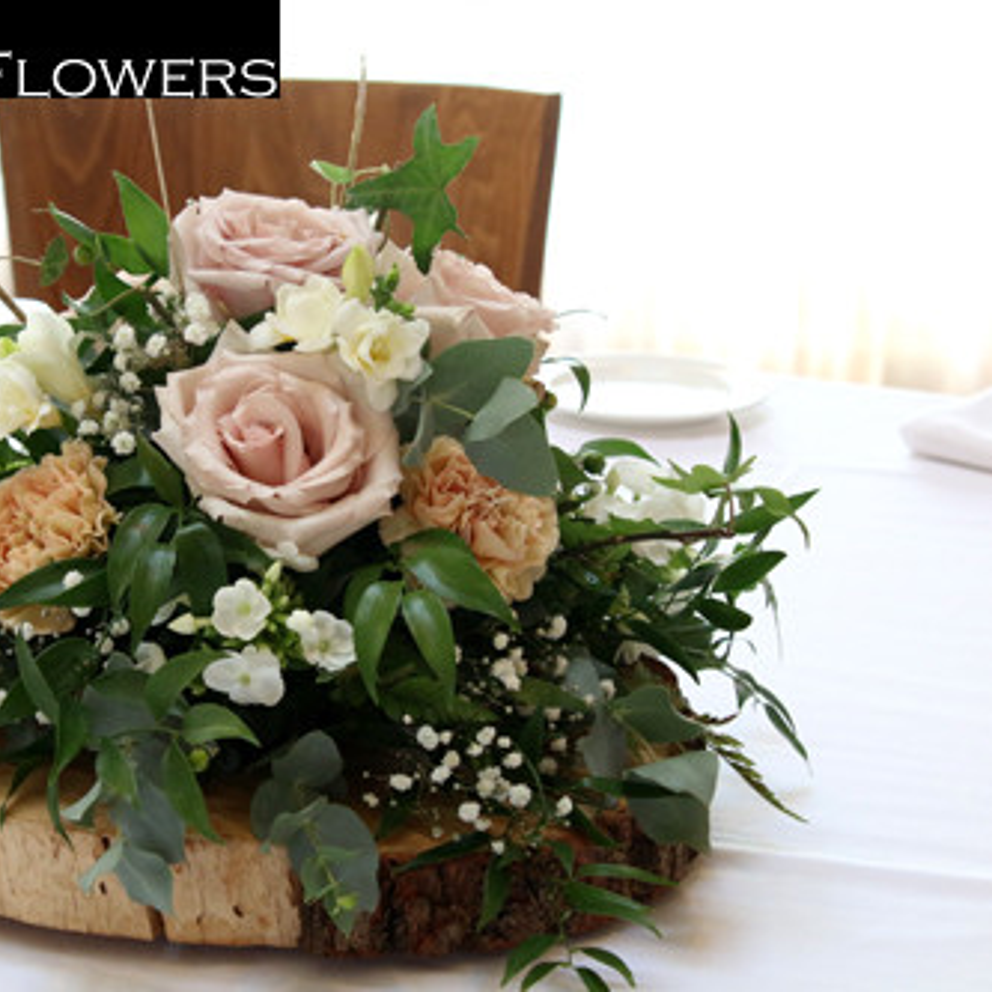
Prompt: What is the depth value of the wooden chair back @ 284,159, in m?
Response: 1.984

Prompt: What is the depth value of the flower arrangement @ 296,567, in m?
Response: 1.074

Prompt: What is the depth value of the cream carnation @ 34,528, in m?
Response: 1.098

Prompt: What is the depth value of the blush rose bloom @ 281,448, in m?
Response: 1.079

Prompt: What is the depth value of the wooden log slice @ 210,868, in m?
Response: 1.075

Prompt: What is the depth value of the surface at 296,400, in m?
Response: 1.087

